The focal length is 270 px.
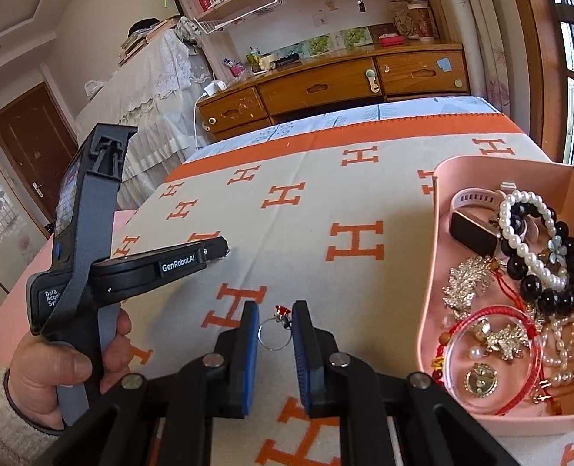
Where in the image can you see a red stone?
(276, 329)

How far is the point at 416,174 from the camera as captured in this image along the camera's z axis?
0.247 m

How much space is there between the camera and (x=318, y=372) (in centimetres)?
7.4

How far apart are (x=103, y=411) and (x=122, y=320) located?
0.379ft

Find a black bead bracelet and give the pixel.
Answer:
(556, 283)

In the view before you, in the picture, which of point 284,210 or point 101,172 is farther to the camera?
point 284,210

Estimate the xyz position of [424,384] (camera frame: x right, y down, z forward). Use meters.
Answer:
(0.042, 0.046, 0.063)

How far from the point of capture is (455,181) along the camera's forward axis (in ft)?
0.564

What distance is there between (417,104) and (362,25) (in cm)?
109.8

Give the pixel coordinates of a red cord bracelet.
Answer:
(495, 353)

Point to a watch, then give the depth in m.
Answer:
(472, 227), 0.146 m

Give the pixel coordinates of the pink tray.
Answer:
[430, 287]

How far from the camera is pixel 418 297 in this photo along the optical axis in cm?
15.2

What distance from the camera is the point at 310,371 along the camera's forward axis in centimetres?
7.5

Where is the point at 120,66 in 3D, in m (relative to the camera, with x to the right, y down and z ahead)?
(-1.155, -1.193, 1.330)

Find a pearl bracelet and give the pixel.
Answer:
[530,244]

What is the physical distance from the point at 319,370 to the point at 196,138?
1398 millimetres

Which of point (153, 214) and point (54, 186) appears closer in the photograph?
point (153, 214)

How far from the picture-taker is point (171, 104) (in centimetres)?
117.9

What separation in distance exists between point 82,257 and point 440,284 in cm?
20.7

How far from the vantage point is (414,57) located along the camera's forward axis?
0.698 m

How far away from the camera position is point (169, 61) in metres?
1.098

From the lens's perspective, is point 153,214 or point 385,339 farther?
point 153,214
